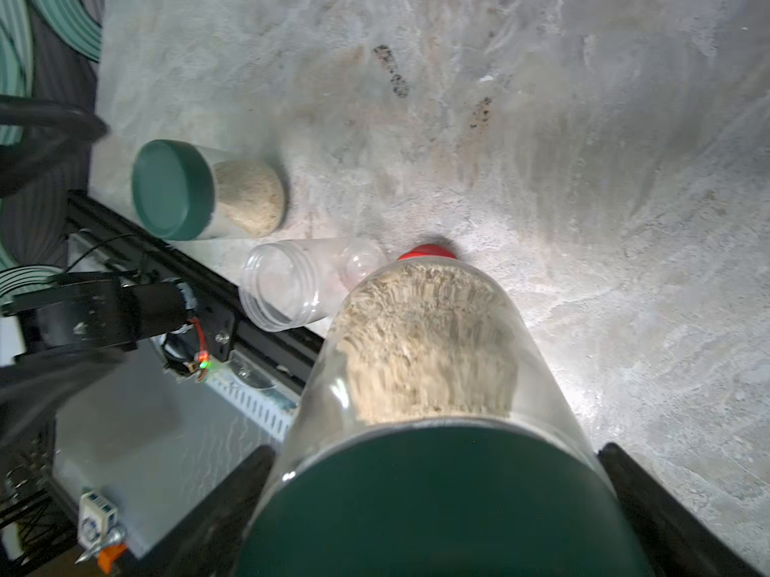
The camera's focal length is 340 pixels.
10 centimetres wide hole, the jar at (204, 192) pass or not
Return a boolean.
true
